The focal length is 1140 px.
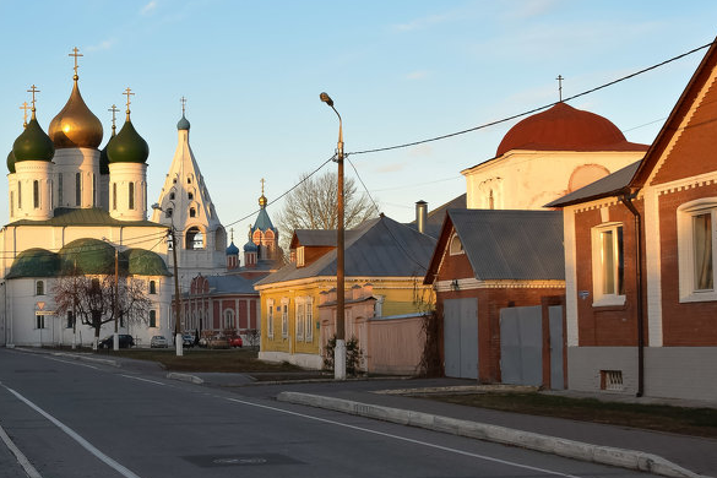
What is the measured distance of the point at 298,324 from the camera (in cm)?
4565

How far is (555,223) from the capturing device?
34.2m

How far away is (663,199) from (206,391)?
1209 cm

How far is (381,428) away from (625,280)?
8.95 meters

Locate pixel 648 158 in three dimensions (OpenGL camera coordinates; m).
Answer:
(5.95, 1.64, -24.64)

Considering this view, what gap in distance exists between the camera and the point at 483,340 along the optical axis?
3164cm

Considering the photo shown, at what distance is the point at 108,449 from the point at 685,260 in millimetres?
13085

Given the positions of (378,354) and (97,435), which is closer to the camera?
(97,435)

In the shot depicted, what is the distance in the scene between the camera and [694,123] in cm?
2359

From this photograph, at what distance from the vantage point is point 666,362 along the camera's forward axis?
24.0 metres

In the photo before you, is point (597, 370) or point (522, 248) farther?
point (522, 248)

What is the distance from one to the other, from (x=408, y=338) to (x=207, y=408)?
1403 centimetres

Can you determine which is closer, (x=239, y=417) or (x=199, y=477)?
(x=199, y=477)

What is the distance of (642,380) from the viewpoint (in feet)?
80.4

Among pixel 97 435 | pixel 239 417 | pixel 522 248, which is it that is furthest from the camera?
pixel 522 248

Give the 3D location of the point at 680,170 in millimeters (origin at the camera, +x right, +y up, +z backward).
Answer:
(6400, 1342, -23942)

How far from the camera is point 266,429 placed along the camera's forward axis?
18157 millimetres

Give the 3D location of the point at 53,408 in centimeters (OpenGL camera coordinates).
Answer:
(-630, -351, -2285)

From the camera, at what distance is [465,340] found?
32.8 m

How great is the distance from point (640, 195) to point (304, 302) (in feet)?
70.7

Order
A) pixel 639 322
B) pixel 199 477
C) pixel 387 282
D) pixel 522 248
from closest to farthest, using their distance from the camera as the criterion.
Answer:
pixel 199 477
pixel 639 322
pixel 522 248
pixel 387 282

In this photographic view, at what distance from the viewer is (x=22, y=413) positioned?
21.7 meters

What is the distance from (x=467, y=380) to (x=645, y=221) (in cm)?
907
